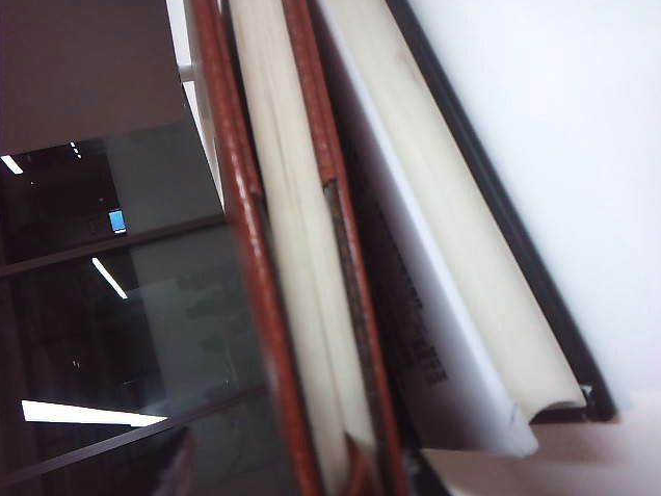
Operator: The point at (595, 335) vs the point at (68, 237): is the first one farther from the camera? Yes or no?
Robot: No.
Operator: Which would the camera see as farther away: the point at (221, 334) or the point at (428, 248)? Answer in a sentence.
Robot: Between the point at (428, 248) and the point at (221, 334), the one that lies farther from the camera is the point at (221, 334).
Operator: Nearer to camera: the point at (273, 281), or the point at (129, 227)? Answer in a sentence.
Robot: Comparing how far the point at (273, 281) and the point at (129, 227) are from the camera, the nearer is the point at (273, 281).
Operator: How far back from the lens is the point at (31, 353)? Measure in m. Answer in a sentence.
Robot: The point at (31, 353) has a depth from the camera of 2.82 meters.
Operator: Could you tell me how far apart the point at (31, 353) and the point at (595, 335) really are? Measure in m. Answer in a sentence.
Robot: Between the point at (31, 353) and the point at (595, 335), the distance is 3.33 meters.
